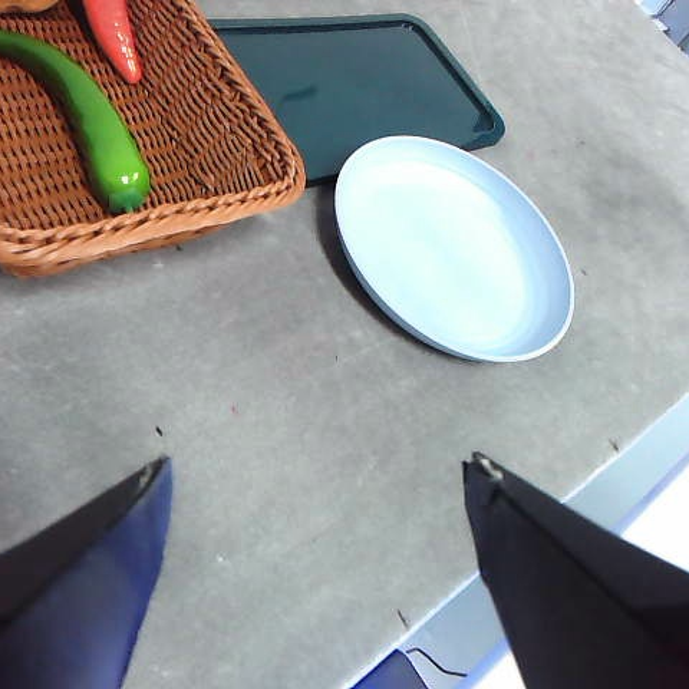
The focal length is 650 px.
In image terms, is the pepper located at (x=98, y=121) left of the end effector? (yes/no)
yes
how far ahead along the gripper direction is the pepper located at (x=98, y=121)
approximately 284 millimeters
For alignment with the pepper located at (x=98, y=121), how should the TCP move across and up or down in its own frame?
left: 126 millimeters and up: 60 millimeters
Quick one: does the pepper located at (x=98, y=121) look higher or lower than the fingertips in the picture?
higher
